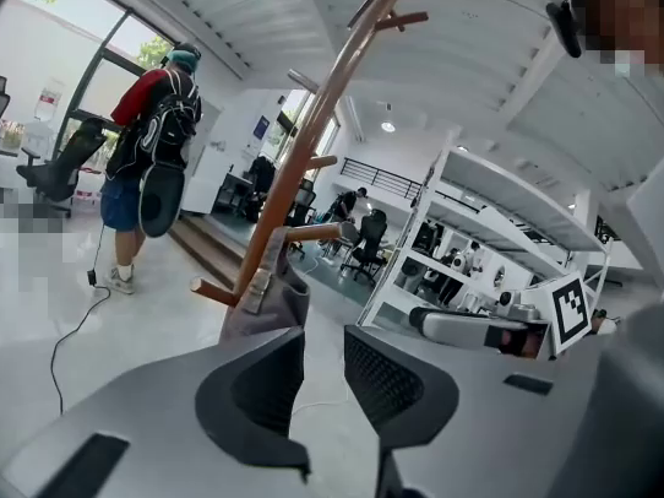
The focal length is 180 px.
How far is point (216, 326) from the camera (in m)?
1.139
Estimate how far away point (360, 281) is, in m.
2.818
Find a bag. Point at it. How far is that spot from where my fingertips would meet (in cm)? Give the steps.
Where the fingertips would meet: at (334, 319), depth: about 11.0 cm
Bag: at (275, 302), depth: about 20.7 cm
Forward = object depth - fingertip depth = 20.7 - 11.0 = 9.7 cm
Right of the fingertips: about -6.3 cm
Down from the fingertips: about 2.6 cm
Straight-line distance = sqrt(forward^2 + right^2 + down^2) = sqrt(9.7^2 + (-6.3)^2 + 2.6^2) = 11.9 cm
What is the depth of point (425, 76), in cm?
153.7
